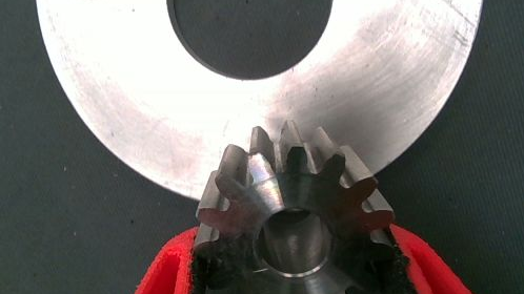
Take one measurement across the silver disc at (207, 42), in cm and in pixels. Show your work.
Actual size ≈ 13.3 cm
Opposite edges: (45, 42), (471, 42)
Size in pixels = 471 − 45 = 426 px
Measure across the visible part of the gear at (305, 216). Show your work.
Actual size ≈ 3.7 cm
Opposite edges: (223, 275), (369, 172)
Size in pixels = √((369 − 223)² + (275 − 172)²) = 179 px
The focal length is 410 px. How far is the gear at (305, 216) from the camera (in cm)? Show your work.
Depth = focal length × actual size / size in pixels = 410 × 3.7 / 179 = 8.5 cm
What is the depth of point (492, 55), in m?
0.126
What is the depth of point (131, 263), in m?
0.152
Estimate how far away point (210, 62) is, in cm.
13.3
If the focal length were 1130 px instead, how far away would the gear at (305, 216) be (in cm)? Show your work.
Depth = focal length × actual size / size in pixels = 1130 × 3.7 / 179 = 23.4 cm
